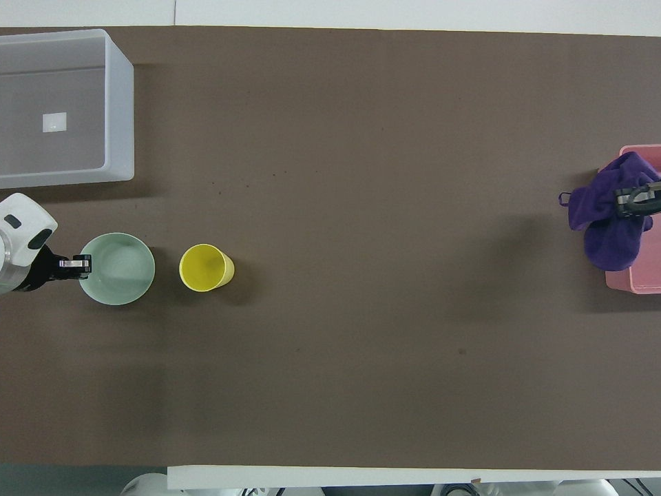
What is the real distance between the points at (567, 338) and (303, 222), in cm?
51.8
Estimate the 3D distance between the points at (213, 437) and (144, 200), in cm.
43.8
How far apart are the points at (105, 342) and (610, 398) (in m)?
0.90
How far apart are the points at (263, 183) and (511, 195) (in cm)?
45.7
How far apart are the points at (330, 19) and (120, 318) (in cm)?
67.1
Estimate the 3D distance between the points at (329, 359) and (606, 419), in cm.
50.0
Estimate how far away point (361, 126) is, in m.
0.88
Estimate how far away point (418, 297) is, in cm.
84.3
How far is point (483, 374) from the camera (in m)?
0.84
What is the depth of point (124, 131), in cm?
83.3
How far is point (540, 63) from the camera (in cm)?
88.1
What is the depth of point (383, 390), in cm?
83.4
